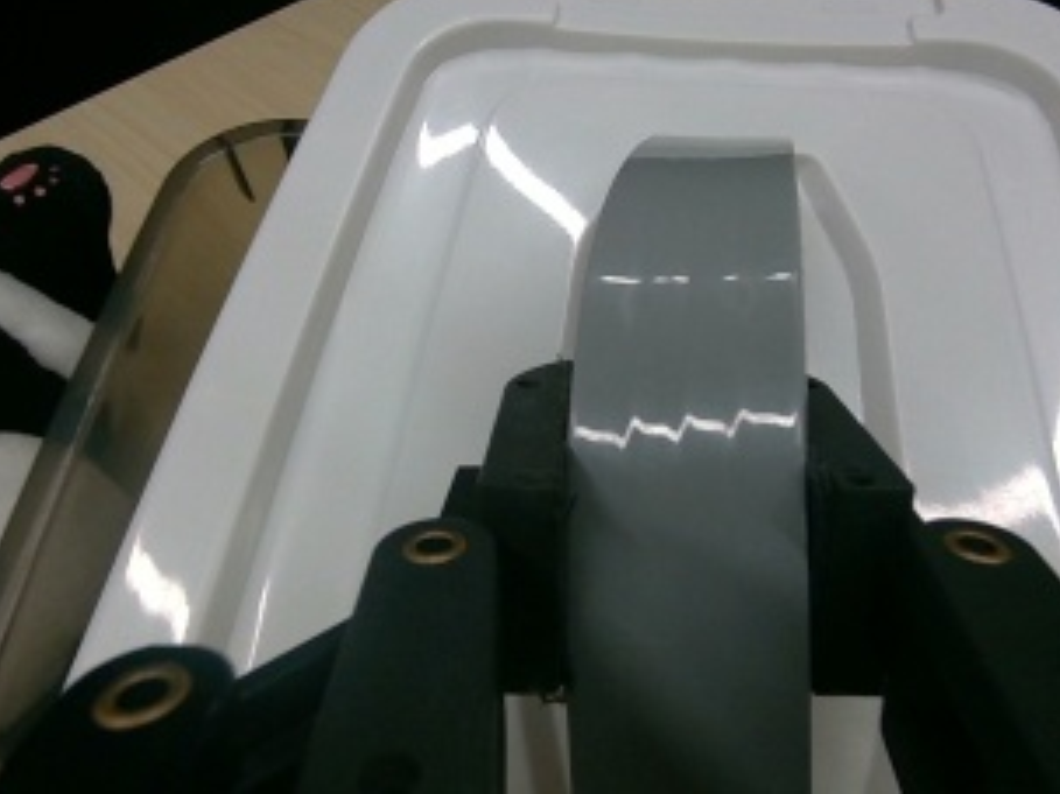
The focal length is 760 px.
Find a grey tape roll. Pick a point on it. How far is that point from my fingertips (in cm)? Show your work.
Where the fingertips would meet: at (653, 418), depth ≈ 11.2 cm
Grey tape roll: at (690, 687), depth ≈ 7.7 cm
Ahead = object depth - fingertip depth = 7.7 - 11.2 = -3.5 cm
Right of the fingertips ≈ 0.1 cm
Down from the fingertips ≈ 2.5 cm
Total distance = sqrt(ahead^2 + right^2 + down^2) = sqrt((-3.5)^2 + 0.1^2 + 2.5^2) = 4.3 cm
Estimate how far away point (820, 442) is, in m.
0.083
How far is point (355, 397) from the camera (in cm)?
15.1
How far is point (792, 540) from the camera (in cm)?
7.7
